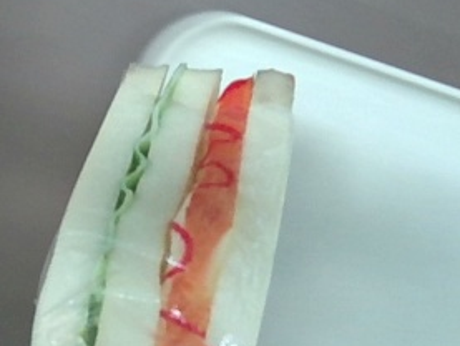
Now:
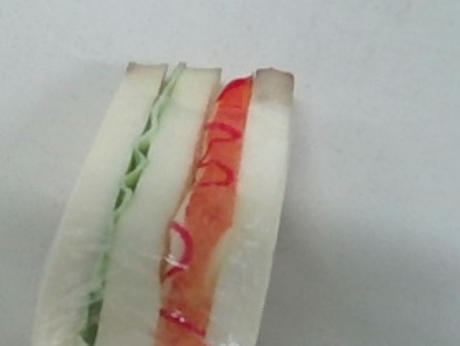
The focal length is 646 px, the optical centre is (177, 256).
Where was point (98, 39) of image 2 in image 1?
[444, 225]
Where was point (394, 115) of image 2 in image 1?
out of view
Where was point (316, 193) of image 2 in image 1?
out of view
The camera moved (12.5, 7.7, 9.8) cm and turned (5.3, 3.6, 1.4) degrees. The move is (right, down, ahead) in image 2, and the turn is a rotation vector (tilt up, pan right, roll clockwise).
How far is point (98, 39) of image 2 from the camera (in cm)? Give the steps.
In image 1: (444, 225)
Lens distortion: small
With the camera's turn undone = (444, 225) rotated by (-5.3, -3.6, -1.4) degrees = (397, 279)
Disparity in x = 397 - 98 = 299 px
Pixels from centre = 397 - 177 = 220 px
Depth = (focal length * move right - pixels from centre * move ahead) / disparity = (646 * 12.5 - 220 * 9.8) / 299 = (8075 - 2156) / 299 = 5919 / 299 = 19.8 cm
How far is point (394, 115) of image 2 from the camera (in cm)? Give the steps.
In image 1: out of view, so can't triangulate
Estimated depth ~ 20.2 cm
